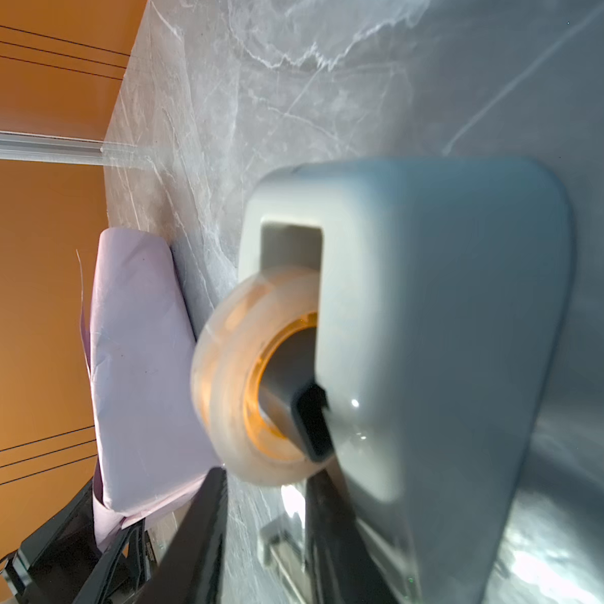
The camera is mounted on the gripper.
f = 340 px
[request] camera view, up or down, to get the fingers pointed at the tape roll located at column 237, row 373
1: up
2: down
[reply] 1: up
[request] Find the depth of the tape roll located at column 237, row 373. (Unit: inches) Round it.
[reply] 3 inches.
